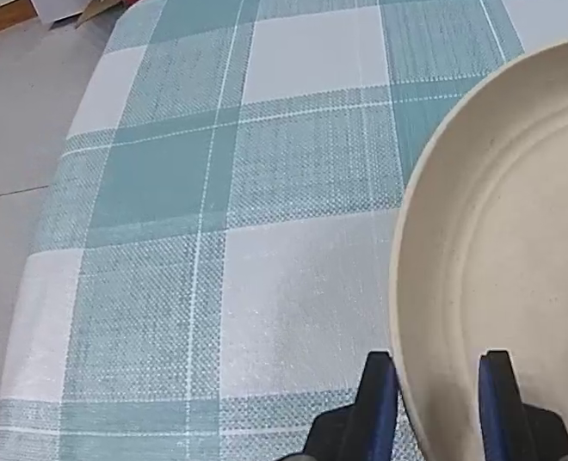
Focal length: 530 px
Question: Point (156, 347) is how far from the camera?
Answer: 19.7 cm or so.

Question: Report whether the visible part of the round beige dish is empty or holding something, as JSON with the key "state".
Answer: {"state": "empty"}

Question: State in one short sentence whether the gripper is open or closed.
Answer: The gripper is open, with a clear gap between its two fingers.

Question: 37 cm: is the checked tablecloth seen at (271, 139) farther than that from the camera? (Y/N)
Answer: N

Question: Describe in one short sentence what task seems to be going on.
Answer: The gripper seems to be grasping or moving in to grasp the rim of a round beige dish, perhaps to move it.

